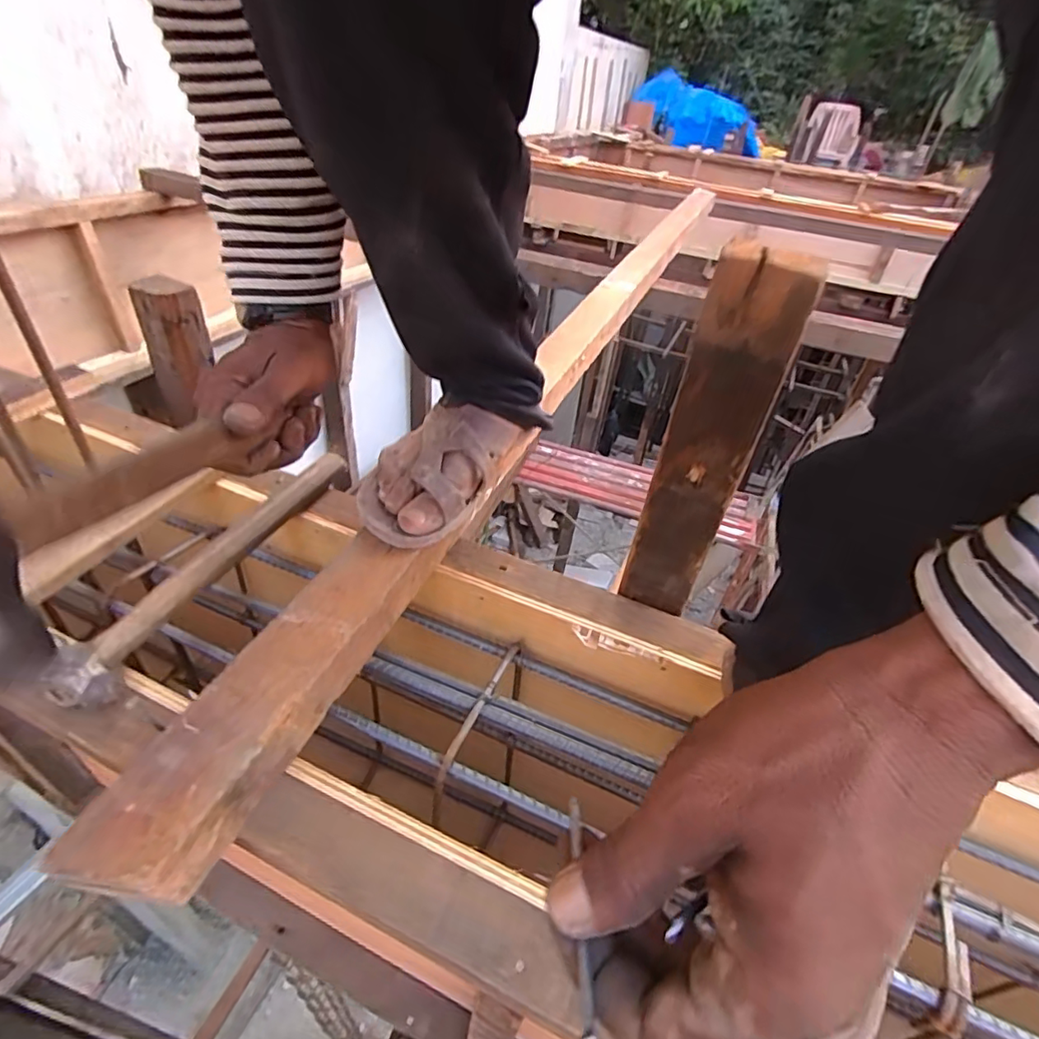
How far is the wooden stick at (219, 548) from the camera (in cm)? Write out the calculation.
Edge pixels: (96, 660), (340, 457)
True size: about 29.3 cm
Size in pixels = sqrt((340 - 96)^2 + (660 - 457)^2) = 317 px
Focal length: about 550 px
Depth = focal length * true size / size in pixels = 550 * 29.3 / 317 = 50.8 cm
